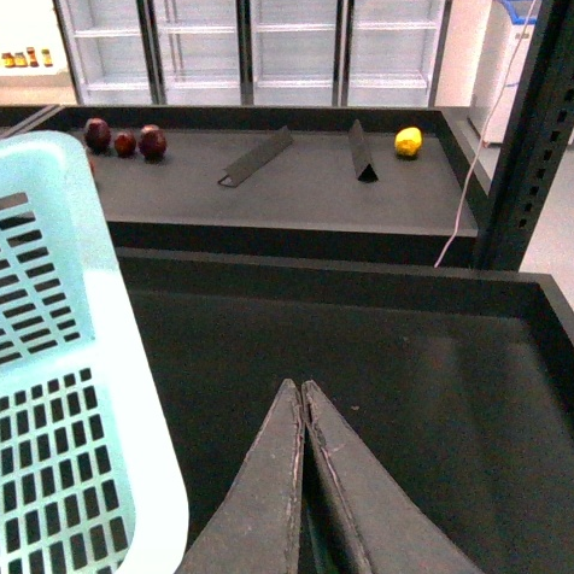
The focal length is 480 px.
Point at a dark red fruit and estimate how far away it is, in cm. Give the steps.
Location: (97, 128)
Endpoints: (97, 118), (97, 152)
Apparent size = 152 - 118 = 34 px
Actual size ~ 9.2 cm
Distance = focal length * actual size / apparent size = 480 * 9.2 / 34 = 129.9 cm
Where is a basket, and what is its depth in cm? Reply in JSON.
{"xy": [24, 458], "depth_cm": 36.5}
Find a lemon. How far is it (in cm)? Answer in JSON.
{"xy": [410, 136], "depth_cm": 124.2}
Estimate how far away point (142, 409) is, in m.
0.18
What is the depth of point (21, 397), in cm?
40.0
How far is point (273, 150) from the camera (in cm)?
129.2
